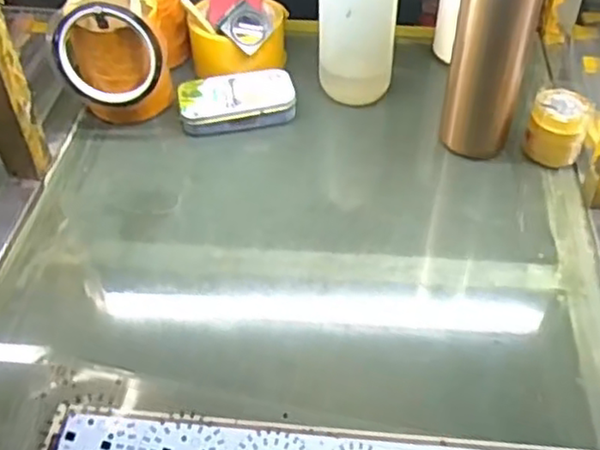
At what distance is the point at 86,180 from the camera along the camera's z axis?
2.061ft

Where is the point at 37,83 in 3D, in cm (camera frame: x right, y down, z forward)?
(-27.0, -14.6, 72.2)

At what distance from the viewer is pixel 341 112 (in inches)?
27.99

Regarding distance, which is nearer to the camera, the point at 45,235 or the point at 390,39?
the point at 45,235

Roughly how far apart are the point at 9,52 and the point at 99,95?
0.10 metres

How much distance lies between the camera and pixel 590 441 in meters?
0.44

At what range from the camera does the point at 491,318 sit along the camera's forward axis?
0.79 meters

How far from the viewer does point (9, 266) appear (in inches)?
22.00

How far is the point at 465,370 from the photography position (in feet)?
1.58

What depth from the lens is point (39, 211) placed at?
0.59 meters

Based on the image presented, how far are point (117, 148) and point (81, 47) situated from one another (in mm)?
97

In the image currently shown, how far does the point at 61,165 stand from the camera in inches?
25.02

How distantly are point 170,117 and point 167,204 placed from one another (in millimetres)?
109

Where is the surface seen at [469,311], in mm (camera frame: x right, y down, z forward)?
(201, 101, 799)

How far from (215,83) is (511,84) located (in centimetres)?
28.5

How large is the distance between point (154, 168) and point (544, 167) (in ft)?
1.20

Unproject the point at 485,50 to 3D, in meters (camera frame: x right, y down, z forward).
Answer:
(0.155, -0.145, 0.562)

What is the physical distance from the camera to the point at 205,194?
0.65 metres

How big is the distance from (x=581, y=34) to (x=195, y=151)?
18.72 inches
